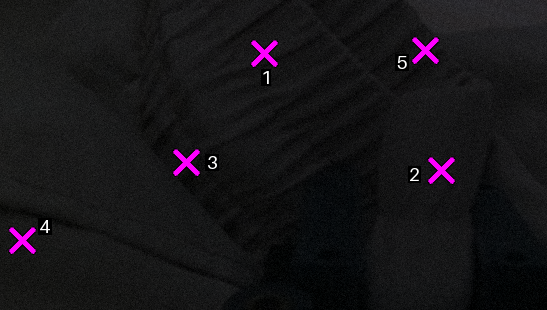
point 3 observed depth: 119mm
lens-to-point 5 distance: 106mm
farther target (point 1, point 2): point 1
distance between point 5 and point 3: 53mm
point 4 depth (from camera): 96mm
